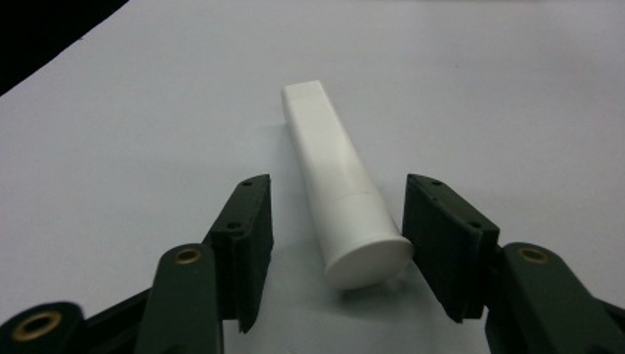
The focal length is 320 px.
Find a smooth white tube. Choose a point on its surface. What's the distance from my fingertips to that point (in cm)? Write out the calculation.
Where the fingertips would meet: at (339, 198), depth ~ 11.4 cm
Smooth white tube: at (367, 252), depth ~ 9.0 cm
Forward = object depth - fingertip depth = 9.0 - 11.4 = -2.4 cm
Right of the fingertips ~ 0.6 cm
Down from the fingertips ~ 1.4 cm
Distance = sqrt(forward**2 + right**2 + down**2) = sqrt((-2.4)**2 + 0.6**2 + 1.4**2) = 2.8 cm
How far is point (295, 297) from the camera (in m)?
0.103
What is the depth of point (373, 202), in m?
0.097
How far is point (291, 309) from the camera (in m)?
0.100
